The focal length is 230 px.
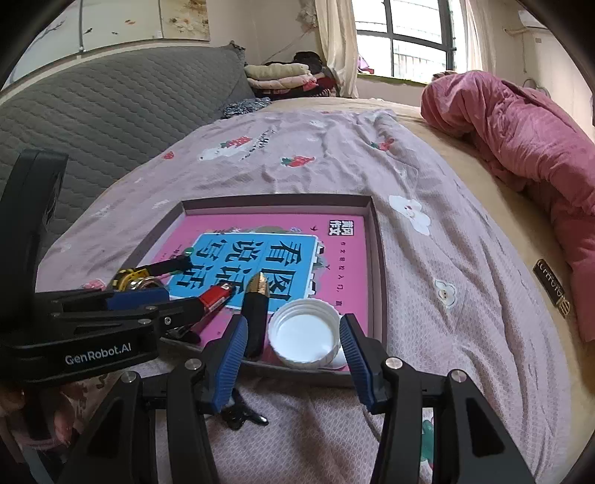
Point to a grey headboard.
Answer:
[112,112]

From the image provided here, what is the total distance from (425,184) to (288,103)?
1.318 meters

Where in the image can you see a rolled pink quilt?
(521,142)

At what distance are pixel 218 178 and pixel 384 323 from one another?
430mm

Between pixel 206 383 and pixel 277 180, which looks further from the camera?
pixel 277 180

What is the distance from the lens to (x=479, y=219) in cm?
28.3

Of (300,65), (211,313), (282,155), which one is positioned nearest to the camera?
(211,313)

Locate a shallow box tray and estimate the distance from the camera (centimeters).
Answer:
(376, 238), 23.3 centimeters

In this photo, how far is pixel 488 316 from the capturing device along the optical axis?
0.547ft

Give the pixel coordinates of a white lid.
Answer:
(305,337)

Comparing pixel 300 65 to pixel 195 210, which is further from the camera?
pixel 300 65

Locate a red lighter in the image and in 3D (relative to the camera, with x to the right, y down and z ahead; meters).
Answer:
[218, 296], at (-0.072, 0.033, 0.201)

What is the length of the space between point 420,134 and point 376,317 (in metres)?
0.765

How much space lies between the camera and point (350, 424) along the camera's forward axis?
133mm

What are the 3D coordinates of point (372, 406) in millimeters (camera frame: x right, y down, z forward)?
(26, 49, 63)

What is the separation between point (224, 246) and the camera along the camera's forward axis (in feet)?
0.918

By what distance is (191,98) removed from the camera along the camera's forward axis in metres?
0.870

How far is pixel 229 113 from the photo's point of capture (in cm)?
112.6

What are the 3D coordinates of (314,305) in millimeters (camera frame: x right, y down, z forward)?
(14, 32, 161)

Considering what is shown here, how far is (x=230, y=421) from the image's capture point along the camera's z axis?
0.455 ft

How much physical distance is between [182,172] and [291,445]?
1.946 feet

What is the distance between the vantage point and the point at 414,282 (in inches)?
8.52
